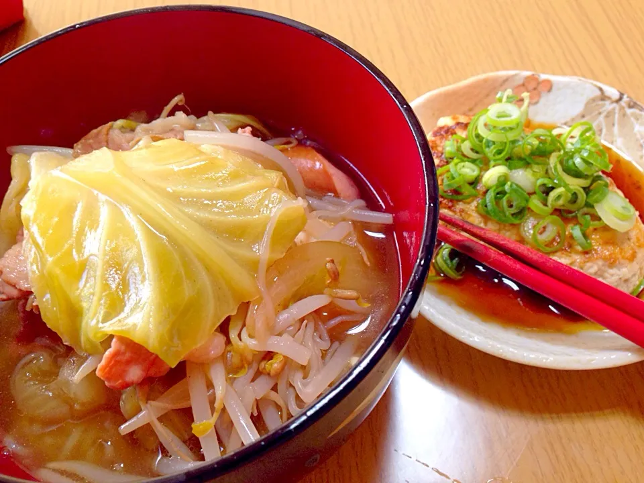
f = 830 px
(1) How much jaw opening does the boiled cabbage leaf at (152, 242) require?
A: 2.8 cm
B: 4.3 cm
C: 1.8 cm
D: 6.6 cm
Solution: D
(2) When you look at this photo, can you tell me which of the two, the chopped green onion at (505, 203) or the boiled cabbage leaf at (152, 242), is positioned farther away from the camera that took it?
A: the boiled cabbage leaf
B: the chopped green onion
Solution: B
(3) Not the length, the width: how wide is the chopped green onion at (505, 203)?
A: 7.5 cm
B: 2.4 cm
C: 4.3 cm
D: 1.4 cm
Solution: D
(4) Length of the straight line joining the boiled cabbage leaf at (152, 242) and the chopped green onion at (505, 203)?
A: 13.8 cm
B: 23.7 cm
Solution: A
